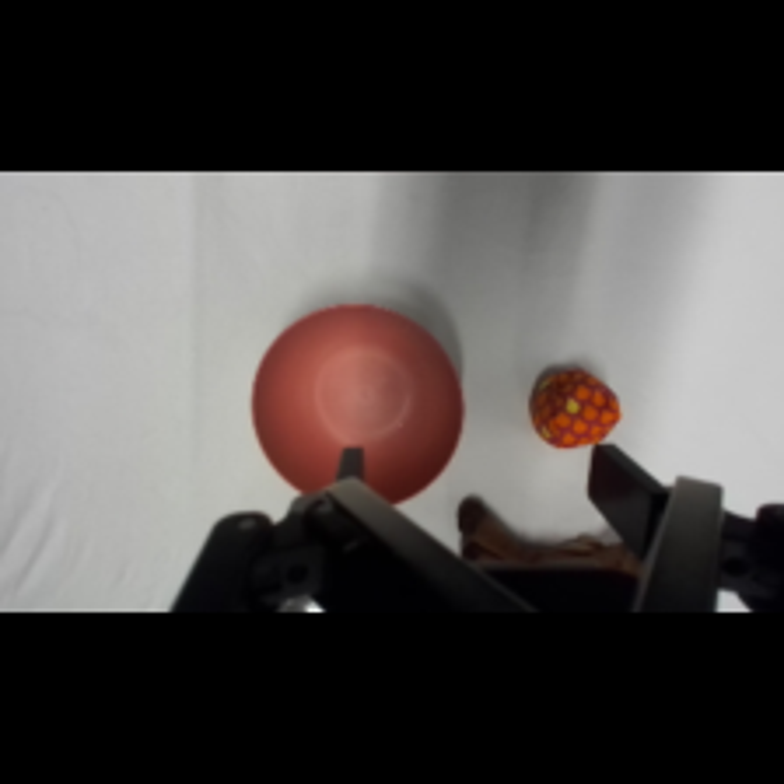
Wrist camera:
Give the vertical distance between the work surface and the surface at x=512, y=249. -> Its height is 0.0 centimeters.
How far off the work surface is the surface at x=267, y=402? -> Its height is 4.5 centimeters.
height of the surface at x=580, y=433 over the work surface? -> Its height is 5.6 centimeters.
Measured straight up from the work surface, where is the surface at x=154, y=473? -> Its height is 0.0 centimeters.
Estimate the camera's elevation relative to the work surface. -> The camera is at 38.9 centimeters.
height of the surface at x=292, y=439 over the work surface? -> Its height is 3.2 centimeters.
